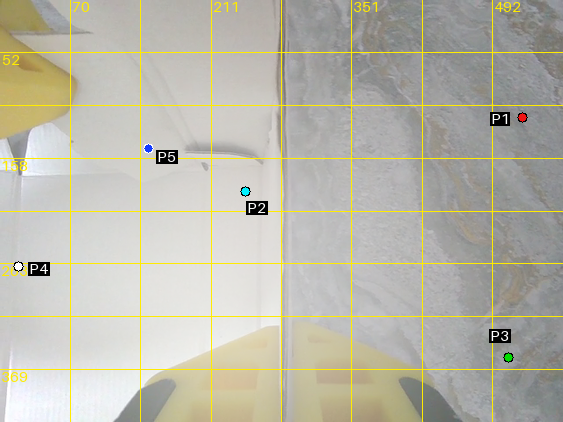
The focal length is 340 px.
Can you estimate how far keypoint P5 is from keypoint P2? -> 2.7 inches
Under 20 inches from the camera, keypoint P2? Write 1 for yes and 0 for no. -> 1
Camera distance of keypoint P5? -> 6.9 inches
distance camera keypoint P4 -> 9.0 inches
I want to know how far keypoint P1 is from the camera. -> 8.4 inches
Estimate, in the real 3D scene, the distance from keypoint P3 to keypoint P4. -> 12.5 inches
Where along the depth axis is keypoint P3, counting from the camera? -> 8.0 inches
